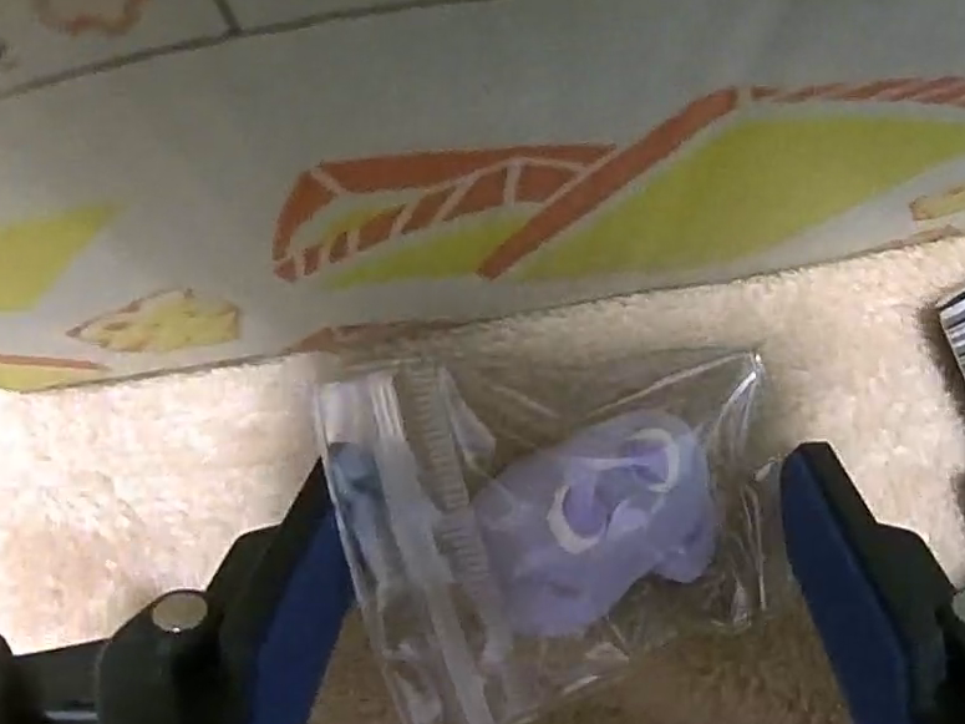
1. To reach the cardboard box near x=418, y=11, which way would the purple toy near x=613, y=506 need to slide across the image, right or left?
Left
2. Relative to the photo, should the purple toy be pushed down or up so it arrives at the cardboard box near x=418, y=11?
Up
3. Okay, so there's the cardboard box near x=418, y=11. Is the purple toy closer to the camera than that, or farther?
Farther
